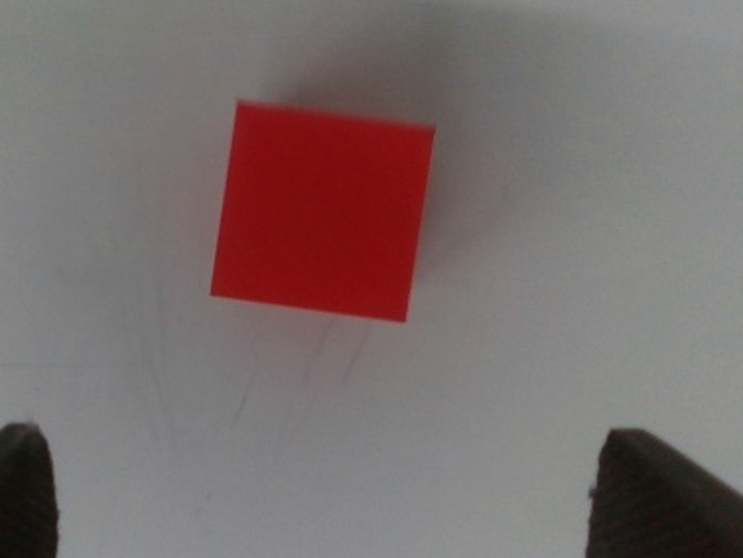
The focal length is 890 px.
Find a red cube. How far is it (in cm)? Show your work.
Location: (326, 170)
Opposite edges: (225, 197), (419, 224)
Size in the image = √((419 − 225)² + (224 − 197)²) = 196 px
Physical size ≈ 4.8 cm
Depth = focal length × physical size ÷ size in the image = 890 × 4.8 ÷ 196 = 21.8 cm
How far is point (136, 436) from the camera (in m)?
0.271
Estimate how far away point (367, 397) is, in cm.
27.0
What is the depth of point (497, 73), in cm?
26.8
